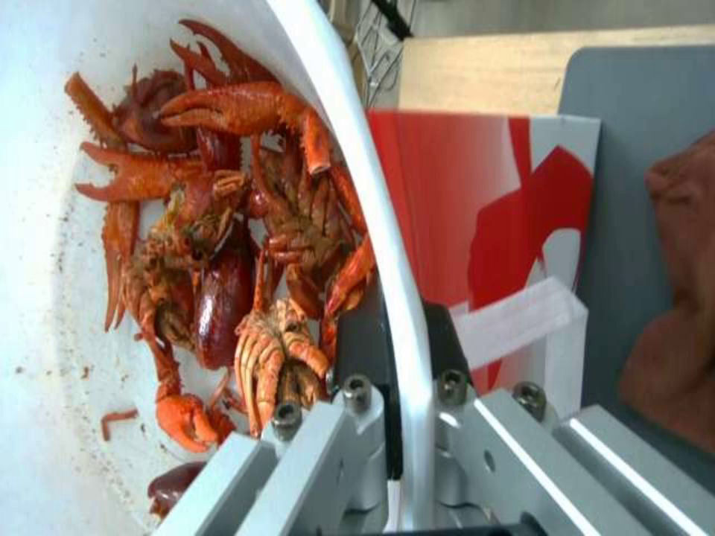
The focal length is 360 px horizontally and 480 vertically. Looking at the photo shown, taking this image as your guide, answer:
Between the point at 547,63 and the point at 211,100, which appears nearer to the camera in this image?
the point at 211,100

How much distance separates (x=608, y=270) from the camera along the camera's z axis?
369 mm

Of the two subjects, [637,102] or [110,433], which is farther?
[637,102]

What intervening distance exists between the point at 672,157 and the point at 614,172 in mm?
50

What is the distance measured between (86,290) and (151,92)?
0.09 m

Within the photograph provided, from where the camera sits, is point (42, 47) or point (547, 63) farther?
point (547, 63)

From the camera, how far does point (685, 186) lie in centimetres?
29.6

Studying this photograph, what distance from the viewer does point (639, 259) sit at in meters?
0.35

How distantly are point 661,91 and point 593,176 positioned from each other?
7.4 centimetres

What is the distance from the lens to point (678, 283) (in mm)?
307

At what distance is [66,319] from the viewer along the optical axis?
0.667 feet

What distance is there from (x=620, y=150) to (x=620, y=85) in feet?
0.15

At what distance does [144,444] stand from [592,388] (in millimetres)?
417

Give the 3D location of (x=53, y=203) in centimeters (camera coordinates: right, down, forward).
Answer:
(-16.3, -2.6, 19.3)

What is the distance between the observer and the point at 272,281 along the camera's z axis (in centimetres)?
17.7

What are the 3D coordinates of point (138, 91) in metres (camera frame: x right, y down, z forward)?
(-0.110, -0.066, 0.180)

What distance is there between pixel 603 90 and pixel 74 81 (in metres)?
0.43

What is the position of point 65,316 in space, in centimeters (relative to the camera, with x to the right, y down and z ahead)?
(-16.5, 2.0, 20.3)

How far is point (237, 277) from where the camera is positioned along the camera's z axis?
18.0 cm

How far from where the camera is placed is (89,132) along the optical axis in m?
0.19

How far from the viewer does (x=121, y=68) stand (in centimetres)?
17.6
